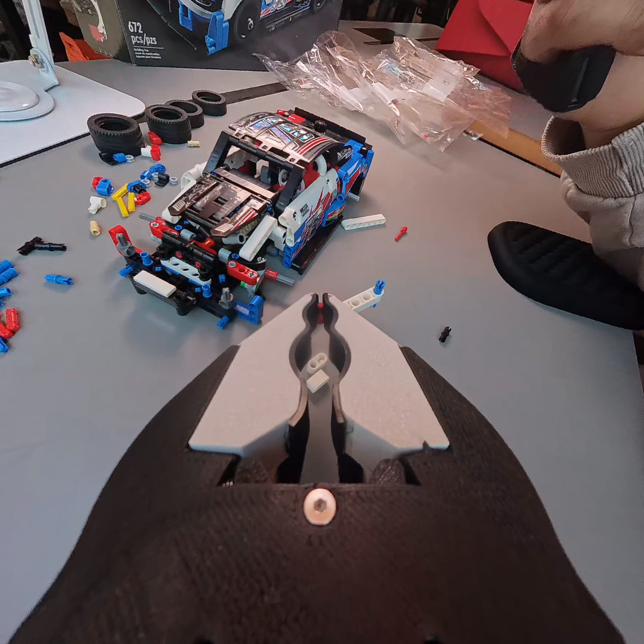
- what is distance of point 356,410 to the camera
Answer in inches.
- 2.9 inches
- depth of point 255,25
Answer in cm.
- 44.7 centimeters
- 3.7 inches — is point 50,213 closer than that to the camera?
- nope
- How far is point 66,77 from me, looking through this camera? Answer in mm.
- 330 millimeters
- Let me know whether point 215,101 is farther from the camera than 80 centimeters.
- nope
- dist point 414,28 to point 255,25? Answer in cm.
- 96.2 centimeters
